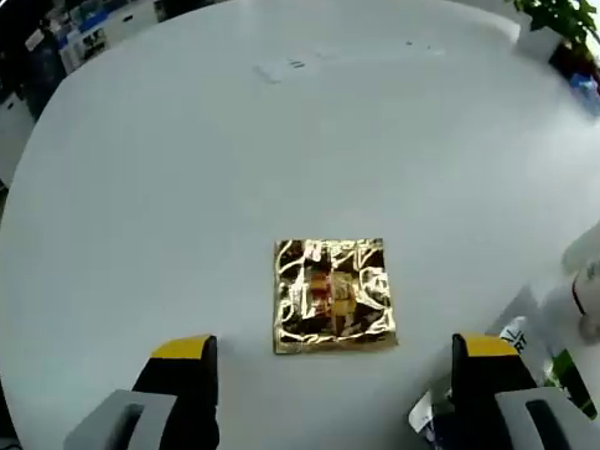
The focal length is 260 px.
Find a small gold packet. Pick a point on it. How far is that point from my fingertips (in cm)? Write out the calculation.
Where the fingertips would meet: pixel (320, 327), depth ≈ 12.4 cm
Small gold packet: pixel (332, 304), depth ≈ 13.3 cm
Forward = object depth - fingertip depth = 13.3 - 12.4 = 0.9 cm
Right of the fingertips ≈ 0.6 cm
Down from the fingertips ≈ -1.0 cm
Total distance = √(forward² + right² + down²) = √(0.9² + 0.6² + (-1.0)²) = 1.5 cm
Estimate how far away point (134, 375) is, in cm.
10.2
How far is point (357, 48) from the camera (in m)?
0.29
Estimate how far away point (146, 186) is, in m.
0.17
